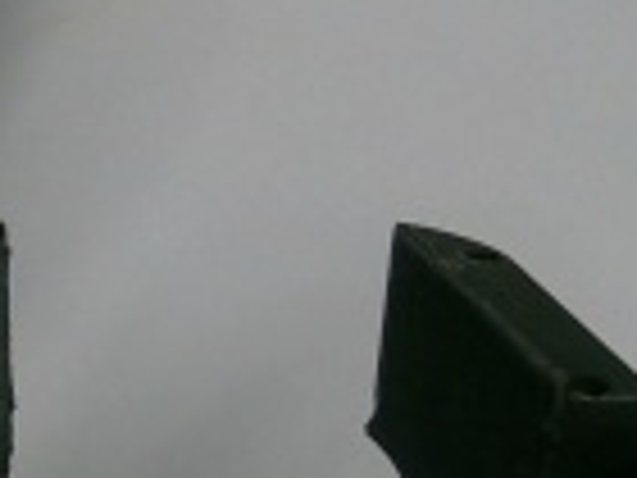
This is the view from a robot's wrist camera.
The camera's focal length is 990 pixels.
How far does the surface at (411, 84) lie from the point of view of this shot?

10.5 in

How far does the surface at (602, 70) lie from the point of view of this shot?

10.9 in

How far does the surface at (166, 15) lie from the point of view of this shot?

10.7 in

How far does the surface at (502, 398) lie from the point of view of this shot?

3.3 in

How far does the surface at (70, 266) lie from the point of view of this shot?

8.6 in

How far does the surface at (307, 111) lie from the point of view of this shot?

10.1 in

